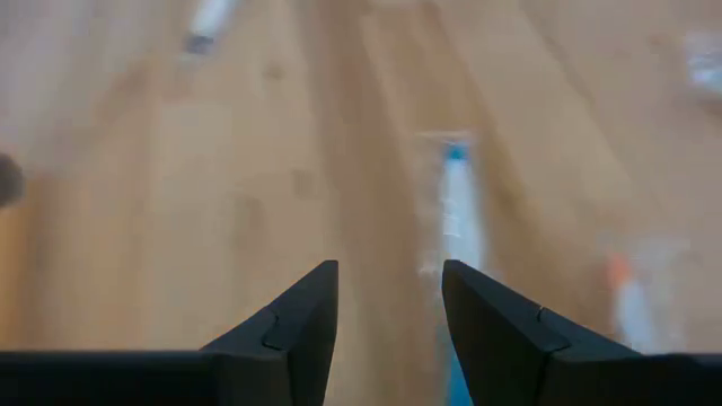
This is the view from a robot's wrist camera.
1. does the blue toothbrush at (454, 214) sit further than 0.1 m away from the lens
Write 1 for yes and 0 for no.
1
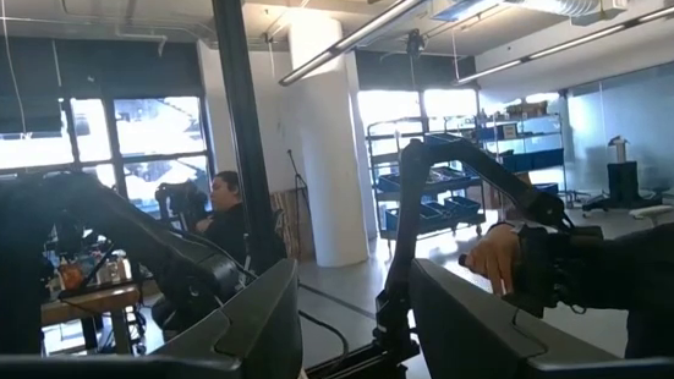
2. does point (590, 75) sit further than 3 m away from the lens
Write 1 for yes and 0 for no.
1
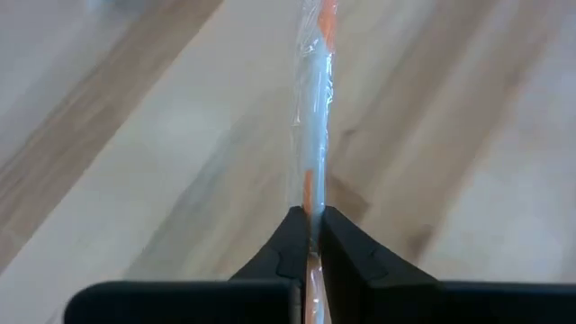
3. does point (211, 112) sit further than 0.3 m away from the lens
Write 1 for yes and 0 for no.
0
